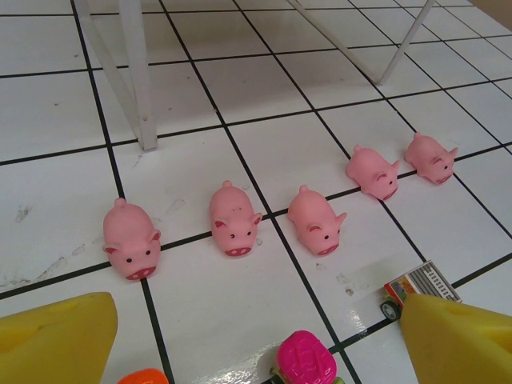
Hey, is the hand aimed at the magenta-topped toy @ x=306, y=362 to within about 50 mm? Nope.
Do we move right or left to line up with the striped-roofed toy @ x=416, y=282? I'd say right.
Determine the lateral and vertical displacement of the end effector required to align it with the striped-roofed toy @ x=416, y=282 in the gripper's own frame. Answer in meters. Move the gripper 0.097 m to the right and 0.061 m down.
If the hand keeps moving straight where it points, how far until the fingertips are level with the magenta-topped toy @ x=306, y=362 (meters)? 0.035 m in the pointing direction.
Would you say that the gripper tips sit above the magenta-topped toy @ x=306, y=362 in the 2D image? Yep.
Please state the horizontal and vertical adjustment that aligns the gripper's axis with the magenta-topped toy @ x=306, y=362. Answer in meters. To line the gripper up with the magenta-topped toy @ x=306, y=362 in its own frame, it should move 0.025 m to the right and 0.073 m down.
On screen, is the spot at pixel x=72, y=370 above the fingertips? Nope.
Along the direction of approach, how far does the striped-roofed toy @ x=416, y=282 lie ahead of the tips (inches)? That'd be 3.1 in.
